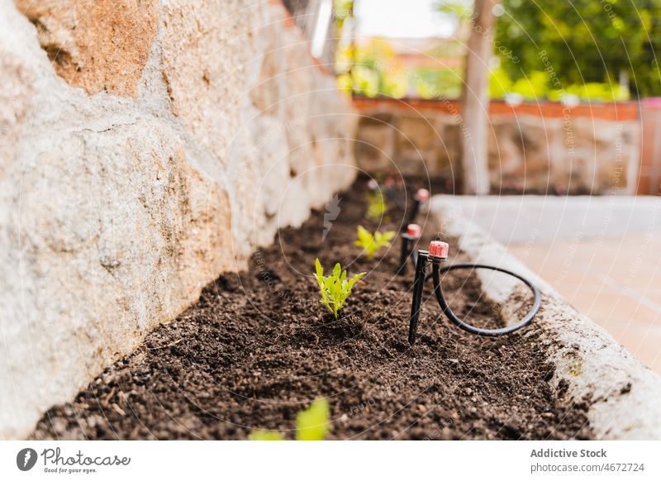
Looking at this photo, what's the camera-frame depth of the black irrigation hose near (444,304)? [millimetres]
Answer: 884 millimetres
